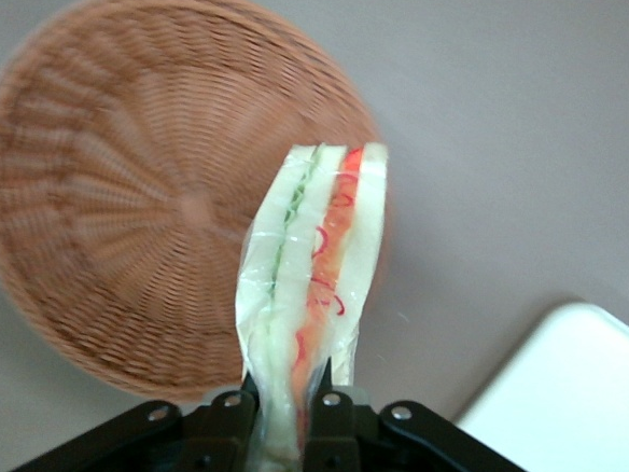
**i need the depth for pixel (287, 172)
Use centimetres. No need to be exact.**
It's 17 centimetres away.

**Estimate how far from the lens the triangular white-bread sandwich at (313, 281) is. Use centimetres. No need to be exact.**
I'd estimate 14 centimetres.

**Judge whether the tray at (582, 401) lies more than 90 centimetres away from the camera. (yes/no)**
No

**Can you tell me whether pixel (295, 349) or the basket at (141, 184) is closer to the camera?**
Pixel (295, 349) sits closer.

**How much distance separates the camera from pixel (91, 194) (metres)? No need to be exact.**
Maybe 0.34 metres.

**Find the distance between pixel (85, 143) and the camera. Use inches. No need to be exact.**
Around 13 inches.

